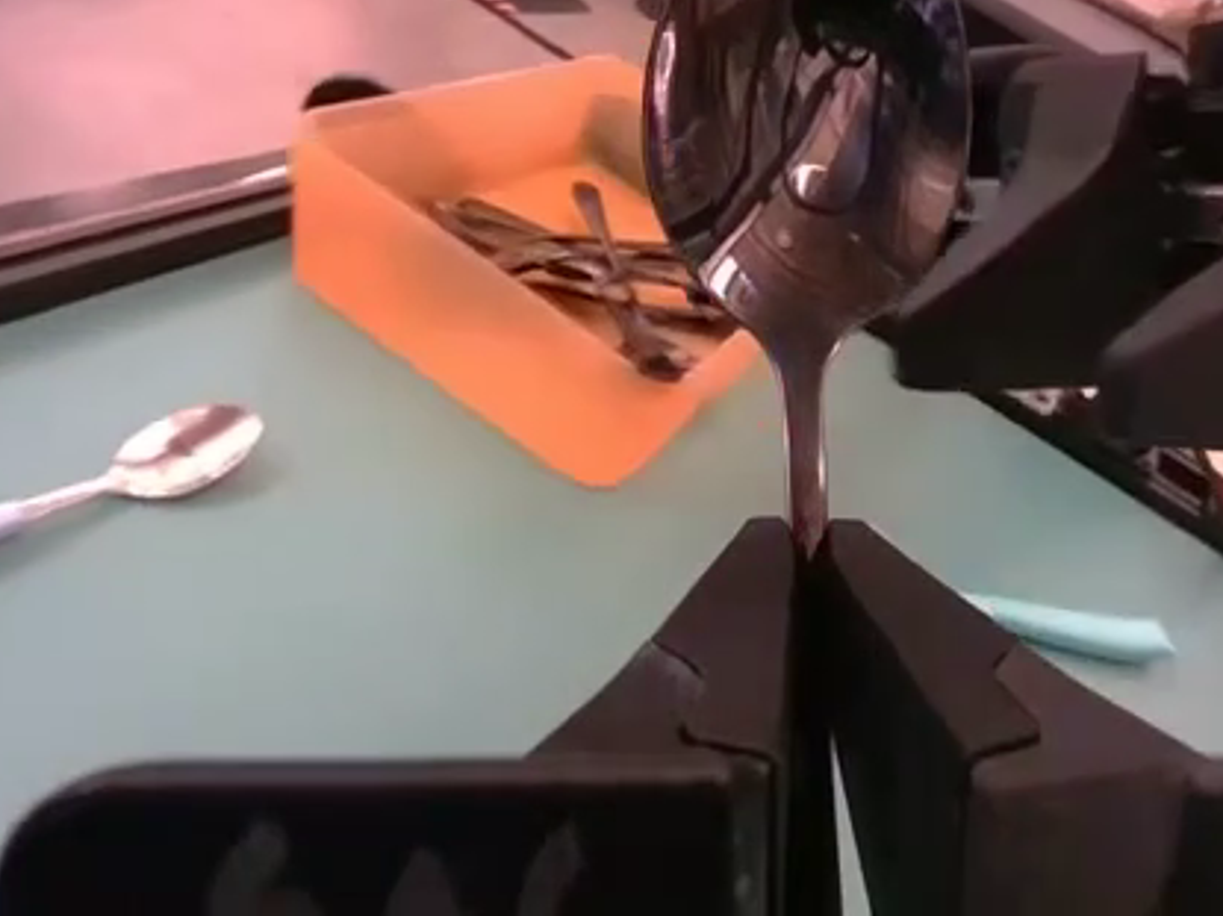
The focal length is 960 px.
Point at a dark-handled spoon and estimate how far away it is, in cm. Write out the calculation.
Location: (806, 92)
Edges: (652, 198), (956, 198)
Size in the image = 956 - 652 = 304 px
True size ≈ 3.4 cm
Distance = focal length · true size / size in the image = 960 · 3.4 / 304 = 10.7 cm
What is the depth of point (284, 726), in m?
0.252
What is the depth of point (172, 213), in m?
0.370
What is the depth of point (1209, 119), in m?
0.169
